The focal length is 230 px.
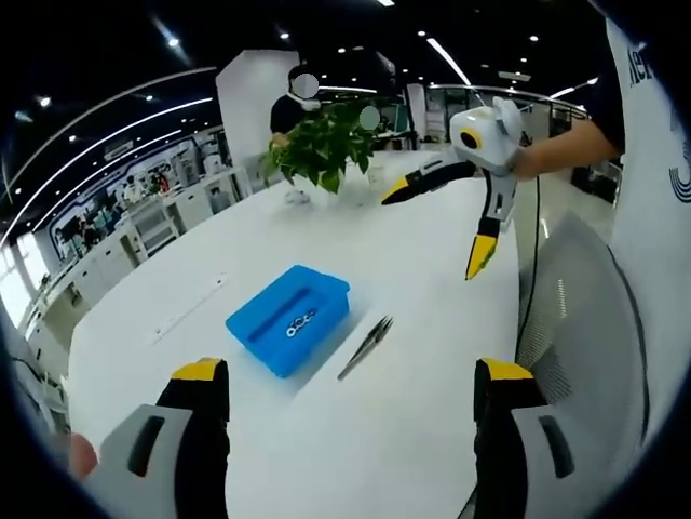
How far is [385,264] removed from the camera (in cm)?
44.8

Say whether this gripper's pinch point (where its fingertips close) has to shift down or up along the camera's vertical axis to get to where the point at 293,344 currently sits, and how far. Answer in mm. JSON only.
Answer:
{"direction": "down", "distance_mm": 47}

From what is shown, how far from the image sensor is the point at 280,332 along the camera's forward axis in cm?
33.7

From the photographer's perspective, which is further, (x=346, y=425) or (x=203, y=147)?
(x=203, y=147)

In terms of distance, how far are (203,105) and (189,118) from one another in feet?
1.234

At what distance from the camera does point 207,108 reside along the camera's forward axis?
120.73 inches

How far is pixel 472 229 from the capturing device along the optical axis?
510 millimetres

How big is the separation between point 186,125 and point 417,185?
4972mm

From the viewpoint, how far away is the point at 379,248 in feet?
1.644

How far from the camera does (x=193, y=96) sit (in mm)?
2782

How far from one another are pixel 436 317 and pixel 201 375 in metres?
0.316

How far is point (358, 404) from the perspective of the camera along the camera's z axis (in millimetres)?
229

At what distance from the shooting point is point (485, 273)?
37.5cm

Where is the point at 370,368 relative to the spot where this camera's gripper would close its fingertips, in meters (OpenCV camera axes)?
(0.025, 0.081, 0.154)

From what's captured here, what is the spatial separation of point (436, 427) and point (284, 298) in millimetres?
310

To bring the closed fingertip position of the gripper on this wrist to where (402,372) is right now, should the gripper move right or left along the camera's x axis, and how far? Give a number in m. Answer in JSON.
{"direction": "right", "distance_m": 0.064}

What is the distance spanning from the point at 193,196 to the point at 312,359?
266.8 centimetres

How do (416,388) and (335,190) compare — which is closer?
(416,388)

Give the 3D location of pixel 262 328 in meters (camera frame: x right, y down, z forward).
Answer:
(-0.142, 0.112, 0.345)

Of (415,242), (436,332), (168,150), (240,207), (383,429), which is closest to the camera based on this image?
(383,429)

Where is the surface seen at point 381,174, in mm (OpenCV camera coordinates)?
(124, -323, 812)

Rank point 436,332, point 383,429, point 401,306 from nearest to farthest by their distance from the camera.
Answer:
point 383,429 → point 436,332 → point 401,306

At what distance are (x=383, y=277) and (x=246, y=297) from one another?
0.898 ft

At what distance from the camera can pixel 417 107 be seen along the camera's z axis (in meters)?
4.782

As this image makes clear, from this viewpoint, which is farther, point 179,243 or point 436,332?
point 179,243

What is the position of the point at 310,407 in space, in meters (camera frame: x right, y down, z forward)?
(-0.047, 0.178, 0.232)

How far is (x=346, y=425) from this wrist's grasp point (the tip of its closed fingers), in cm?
15.9
